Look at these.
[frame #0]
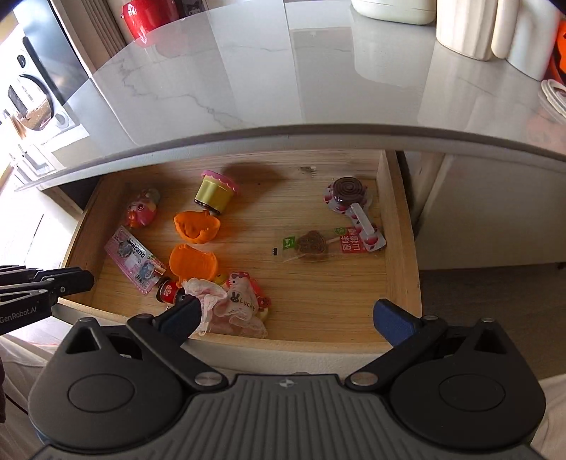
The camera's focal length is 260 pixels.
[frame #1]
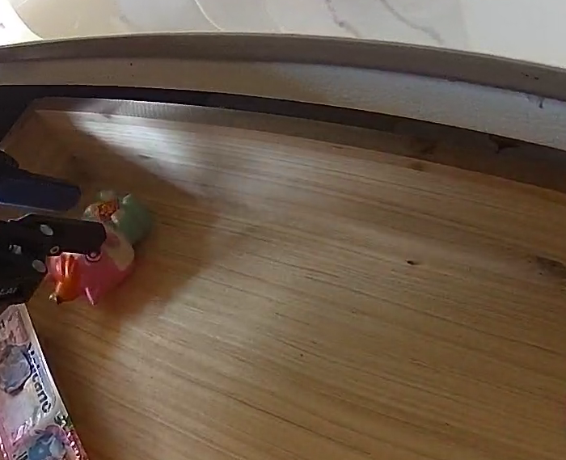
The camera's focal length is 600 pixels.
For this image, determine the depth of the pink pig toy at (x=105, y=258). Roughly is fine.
31 centimeters or so.

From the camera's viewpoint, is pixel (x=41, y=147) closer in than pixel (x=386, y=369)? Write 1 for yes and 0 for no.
0

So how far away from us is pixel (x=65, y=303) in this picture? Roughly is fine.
The camera is 32 centimeters from pixel (x=65, y=303).

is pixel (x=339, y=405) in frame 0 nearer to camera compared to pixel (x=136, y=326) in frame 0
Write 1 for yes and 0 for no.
1

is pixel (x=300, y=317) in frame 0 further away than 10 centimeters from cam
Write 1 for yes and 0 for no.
1

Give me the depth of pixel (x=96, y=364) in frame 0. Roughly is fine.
Around 5 centimeters.

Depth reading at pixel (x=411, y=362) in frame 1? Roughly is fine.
I'd say 24 centimeters.

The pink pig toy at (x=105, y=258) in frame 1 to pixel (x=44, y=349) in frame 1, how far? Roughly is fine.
6 centimeters

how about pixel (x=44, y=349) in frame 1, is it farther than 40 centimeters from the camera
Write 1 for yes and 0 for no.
0

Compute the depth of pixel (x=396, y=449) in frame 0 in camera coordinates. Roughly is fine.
Pixel (x=396, y=449) in frame 0 sits about 3 centimeters away.

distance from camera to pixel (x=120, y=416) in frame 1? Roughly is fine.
Pixel (x=120, y=416) in frame 1 sits about 28 centimeters away.

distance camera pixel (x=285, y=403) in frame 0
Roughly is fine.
Its depth is about 5 centimeters.

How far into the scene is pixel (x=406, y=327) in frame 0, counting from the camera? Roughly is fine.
9 centimeters from the camera.

